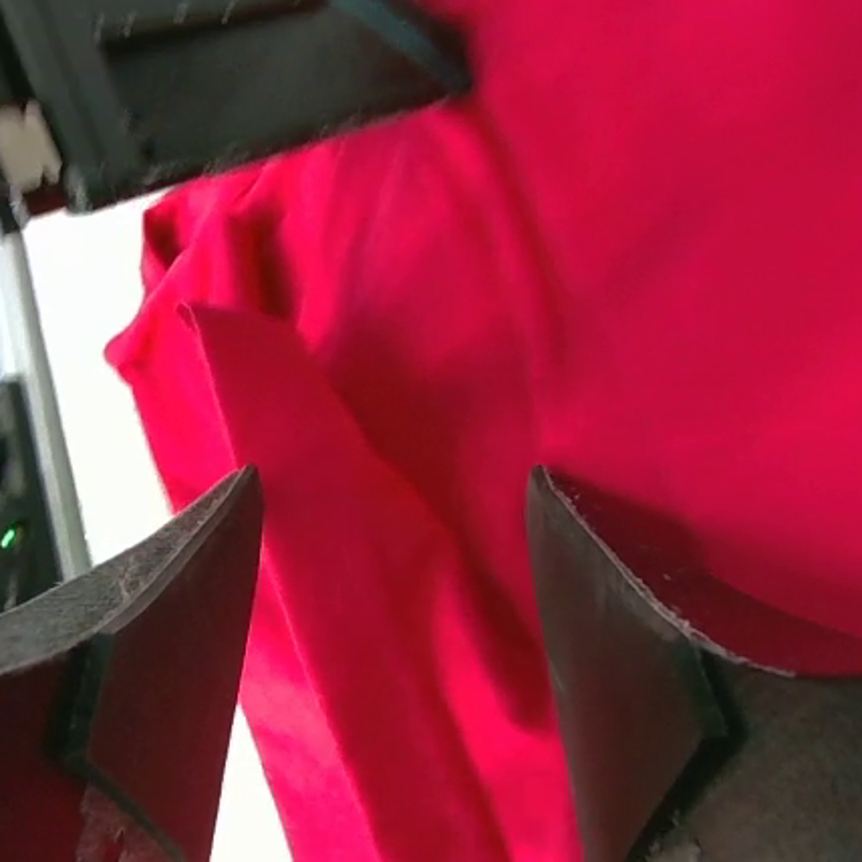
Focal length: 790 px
The estimated depth of the cloth at pixel (713,262) from the camera is 5.0 inches.
The cloth at pixel (713,262) is positioned to the gripper's right.
